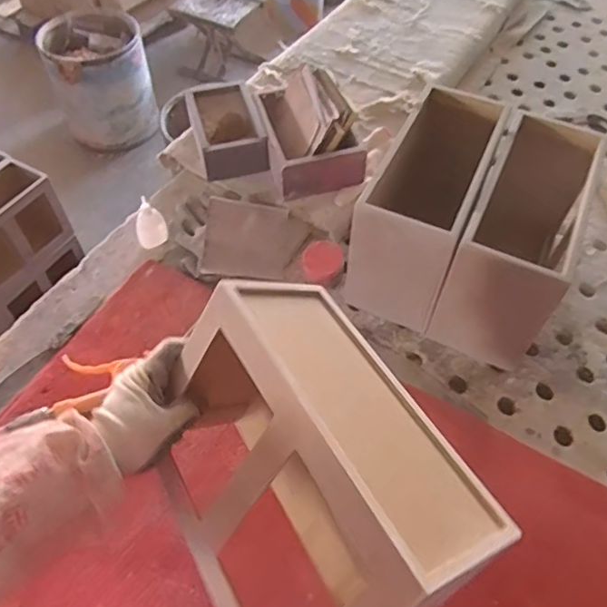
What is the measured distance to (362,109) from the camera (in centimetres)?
97.5

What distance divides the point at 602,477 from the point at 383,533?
46.3cm

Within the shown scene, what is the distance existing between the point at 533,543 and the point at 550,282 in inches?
11.32

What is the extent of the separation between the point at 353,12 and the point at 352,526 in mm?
1131

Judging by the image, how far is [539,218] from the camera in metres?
0.80

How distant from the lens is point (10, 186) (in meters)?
1.29

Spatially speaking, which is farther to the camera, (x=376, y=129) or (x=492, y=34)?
(x=492, y=34)

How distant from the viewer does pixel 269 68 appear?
1057 millimetres

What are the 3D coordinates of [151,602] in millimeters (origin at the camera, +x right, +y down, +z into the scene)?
(-155, 305, 576)

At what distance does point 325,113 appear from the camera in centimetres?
81.0

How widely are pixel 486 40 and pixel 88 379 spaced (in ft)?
3.41

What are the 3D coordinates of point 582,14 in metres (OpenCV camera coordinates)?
(0.681, -0.706, 1.314)

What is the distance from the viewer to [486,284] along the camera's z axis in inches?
24.76

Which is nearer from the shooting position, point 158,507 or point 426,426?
point 426,426

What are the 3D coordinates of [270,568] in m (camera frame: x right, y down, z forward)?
(-0.034, 0.275, 0.584)

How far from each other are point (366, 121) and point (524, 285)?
489 millimetres

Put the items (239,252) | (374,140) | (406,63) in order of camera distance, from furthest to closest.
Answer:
(406,63) → (374,140) → (239,252)

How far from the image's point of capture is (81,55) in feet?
5.95

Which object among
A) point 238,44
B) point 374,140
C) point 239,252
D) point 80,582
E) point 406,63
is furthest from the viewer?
point 238,44

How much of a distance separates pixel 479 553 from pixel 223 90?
80.0 centimetres

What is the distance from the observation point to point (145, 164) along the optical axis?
203.3 centimetres

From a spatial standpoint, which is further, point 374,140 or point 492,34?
point 492,34

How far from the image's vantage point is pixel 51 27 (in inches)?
75.20
